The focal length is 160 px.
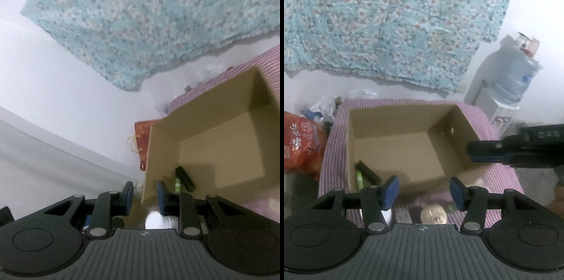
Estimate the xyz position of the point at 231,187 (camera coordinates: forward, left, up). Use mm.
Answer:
(276, -184, -94)

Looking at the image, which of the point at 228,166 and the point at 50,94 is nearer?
the point at 228,166

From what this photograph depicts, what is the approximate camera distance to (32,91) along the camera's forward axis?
2.321 ft

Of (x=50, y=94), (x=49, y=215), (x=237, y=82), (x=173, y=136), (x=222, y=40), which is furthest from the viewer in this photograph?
(x=50, y=94)

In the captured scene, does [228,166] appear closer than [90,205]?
No

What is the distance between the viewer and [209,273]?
31 millimetres

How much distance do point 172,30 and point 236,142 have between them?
68.4 cm

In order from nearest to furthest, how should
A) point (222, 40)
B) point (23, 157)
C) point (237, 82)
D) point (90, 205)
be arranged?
point (90, 205) < point (237, 82) < point (222, 40) < point (23, 157)

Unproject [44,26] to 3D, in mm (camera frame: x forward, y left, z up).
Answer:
(701, 612, 733)

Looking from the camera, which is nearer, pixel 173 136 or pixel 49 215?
pixel 49 215

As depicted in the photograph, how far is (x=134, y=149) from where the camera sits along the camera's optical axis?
1.005 meters

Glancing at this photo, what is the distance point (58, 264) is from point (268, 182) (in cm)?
31.6

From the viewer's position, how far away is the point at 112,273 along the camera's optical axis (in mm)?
33

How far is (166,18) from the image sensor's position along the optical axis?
0.624m

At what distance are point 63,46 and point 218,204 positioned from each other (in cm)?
118.4

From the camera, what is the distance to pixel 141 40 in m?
0.776

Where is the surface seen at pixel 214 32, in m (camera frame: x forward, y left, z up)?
(0.621, -0.370, 0.551)

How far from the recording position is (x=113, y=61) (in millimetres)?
951

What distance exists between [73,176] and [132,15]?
107.7 cm

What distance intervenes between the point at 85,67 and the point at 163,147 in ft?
2.842

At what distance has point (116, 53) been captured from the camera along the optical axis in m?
0.889

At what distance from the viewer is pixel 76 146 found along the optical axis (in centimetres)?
85.3

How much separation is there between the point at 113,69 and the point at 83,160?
2.216 feet
